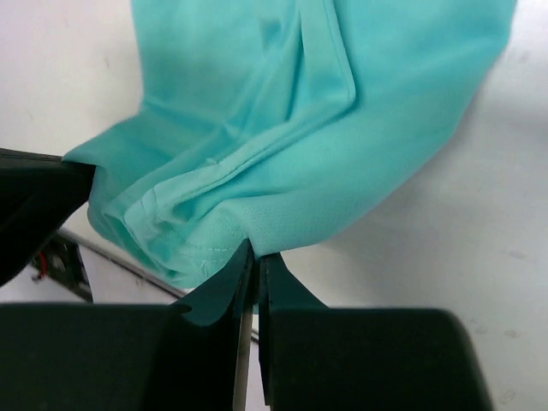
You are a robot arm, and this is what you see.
How far does the camera sit from the spot at pixel <324, 287>?
A) 24.5 centimetres
B) 35.1 centimetres

A

Depth reading at the spot at pixel <409, 59>?
A) 7.3 centimetres
B) 15.6 centimetres
C) 33.1 centimetres

B

Estimate the camera's range to the spot at pixel <245, 260>.
A) 11.4 centimetres
B) 7.5 centimetres

A

Measure the straight-line distance from the spot at pixel <70, 110> to the spot at pixel <245, 260>.
A) 87.2 centimetres
B) 15.7 centimetres
C) 49.2 centimetres
D) 27.8 centimetres

D

Estimate how far from the lens the spot at pixel <35, 92> is.
A) 31.5 centimetres
B) 10.6 centimetres
C) 18.3 centimetres

A

Could you check if the spot at pixel <297, 110> is closer to the camera than 7.5 centimetres?
A) No
B) Yes

A

